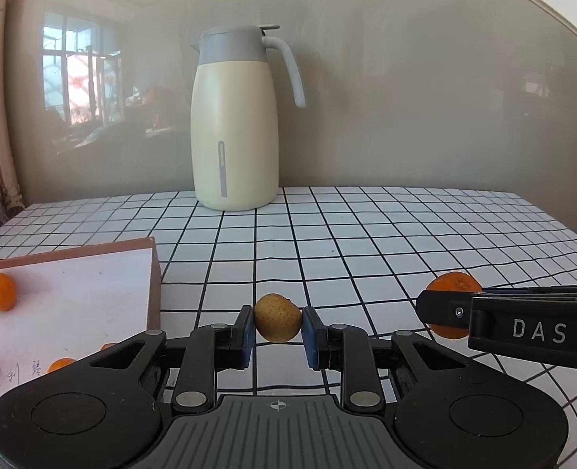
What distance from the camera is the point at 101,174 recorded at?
51.0 cm

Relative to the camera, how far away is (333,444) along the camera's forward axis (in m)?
0.046

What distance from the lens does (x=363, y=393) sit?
6.2 centimetres

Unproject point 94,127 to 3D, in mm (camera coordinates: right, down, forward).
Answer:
(-380, -215, 467)

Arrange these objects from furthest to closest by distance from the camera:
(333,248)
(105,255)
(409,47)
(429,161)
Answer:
(429,161)
(409,47)
(333,248)
(105,255)

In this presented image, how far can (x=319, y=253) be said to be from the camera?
325mm

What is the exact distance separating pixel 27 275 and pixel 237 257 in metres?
0.233

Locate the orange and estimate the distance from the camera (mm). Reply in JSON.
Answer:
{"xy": [453, 284], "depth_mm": 153}

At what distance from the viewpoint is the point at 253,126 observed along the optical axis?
384mm

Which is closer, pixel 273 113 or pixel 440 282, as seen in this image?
pixel 440 282

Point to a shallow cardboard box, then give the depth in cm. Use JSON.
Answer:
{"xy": [81, 286], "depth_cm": 23.4}

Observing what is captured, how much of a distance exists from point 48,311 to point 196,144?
0.291 m

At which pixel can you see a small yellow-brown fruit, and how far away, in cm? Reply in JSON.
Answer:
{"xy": [277, 318], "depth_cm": 13.5}

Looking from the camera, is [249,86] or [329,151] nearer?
[249,86]

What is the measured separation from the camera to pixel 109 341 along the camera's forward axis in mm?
191

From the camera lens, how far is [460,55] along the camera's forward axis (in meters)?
0.454

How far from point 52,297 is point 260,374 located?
0.223m

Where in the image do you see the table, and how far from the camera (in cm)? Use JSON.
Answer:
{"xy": [398, 238], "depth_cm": 36.0}

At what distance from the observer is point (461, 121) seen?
0.517 metres

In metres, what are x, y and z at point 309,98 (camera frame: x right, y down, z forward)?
(0.039, -0.243, 0.488)

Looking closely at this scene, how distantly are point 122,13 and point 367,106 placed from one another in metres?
0.507
